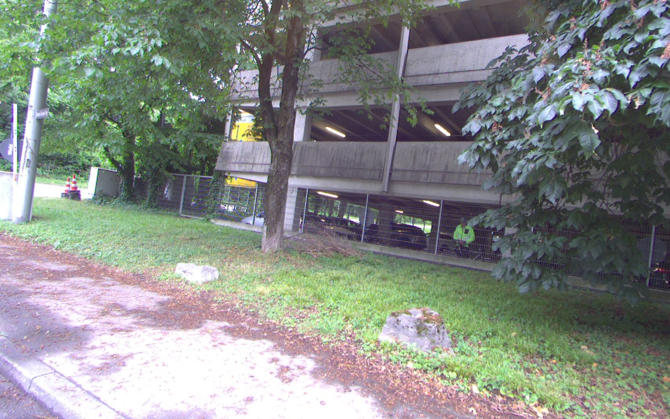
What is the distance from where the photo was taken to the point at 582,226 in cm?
434

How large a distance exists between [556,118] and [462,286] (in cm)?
497

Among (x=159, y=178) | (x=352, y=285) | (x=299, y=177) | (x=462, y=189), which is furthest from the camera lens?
(x=159, y=178)

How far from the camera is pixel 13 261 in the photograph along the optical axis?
6728 millimetres

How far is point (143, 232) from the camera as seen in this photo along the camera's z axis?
1110 centimetres

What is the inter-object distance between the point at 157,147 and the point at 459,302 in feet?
57.3

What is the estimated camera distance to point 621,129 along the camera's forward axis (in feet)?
9.63

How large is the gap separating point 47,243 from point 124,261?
2447 millimetres

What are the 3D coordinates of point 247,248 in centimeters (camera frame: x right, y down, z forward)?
(-210, 92, 982)

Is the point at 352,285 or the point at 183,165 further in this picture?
the point at 183,165

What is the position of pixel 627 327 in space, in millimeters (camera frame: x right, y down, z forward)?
(4040, 1559, 5282)

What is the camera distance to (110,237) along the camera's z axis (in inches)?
396

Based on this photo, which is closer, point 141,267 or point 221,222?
point 141,267

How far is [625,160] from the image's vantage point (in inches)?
148

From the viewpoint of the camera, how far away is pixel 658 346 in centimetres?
467

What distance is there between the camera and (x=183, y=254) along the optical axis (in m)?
8.08

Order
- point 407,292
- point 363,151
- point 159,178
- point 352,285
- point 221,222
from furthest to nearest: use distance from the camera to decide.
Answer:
1. point 159,178
2. point 221,222
3. point 363,151
4. point 352,285
5. point 407,292

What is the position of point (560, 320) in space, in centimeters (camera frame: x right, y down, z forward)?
(316, 149, 543)

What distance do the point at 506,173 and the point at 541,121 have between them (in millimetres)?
2268

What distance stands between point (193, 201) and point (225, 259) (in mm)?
17256

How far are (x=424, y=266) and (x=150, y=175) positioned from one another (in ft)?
49.4

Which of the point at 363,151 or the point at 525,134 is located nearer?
the point at 525,134

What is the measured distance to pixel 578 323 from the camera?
5.15 metres
